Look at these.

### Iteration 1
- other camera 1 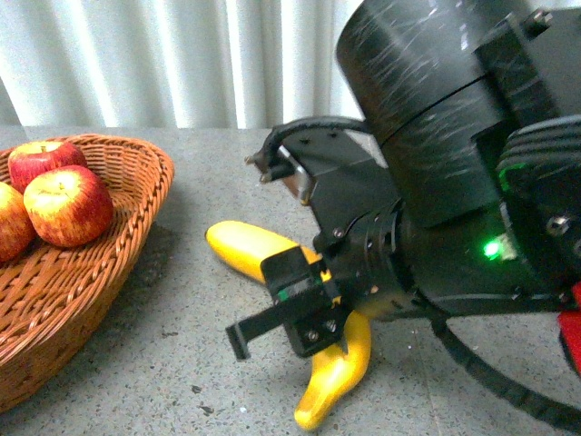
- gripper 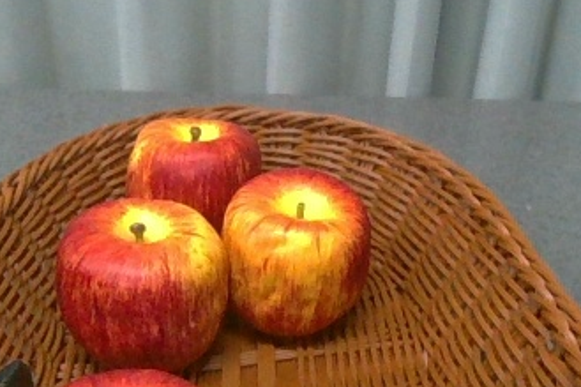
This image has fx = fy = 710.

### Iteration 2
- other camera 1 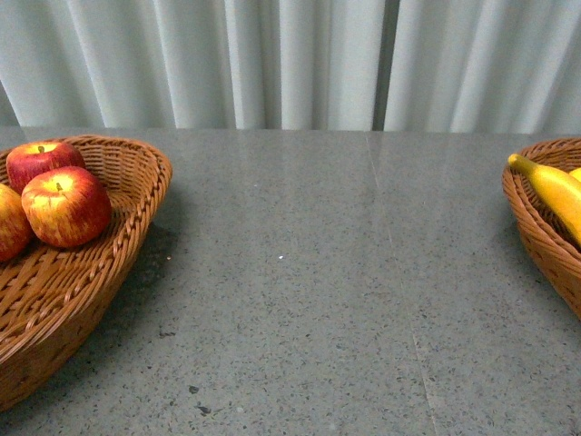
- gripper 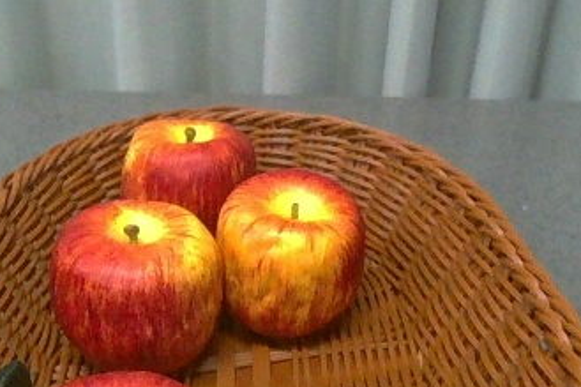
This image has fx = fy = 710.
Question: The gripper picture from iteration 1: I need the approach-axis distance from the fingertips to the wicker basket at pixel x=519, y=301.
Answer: 0.142 m

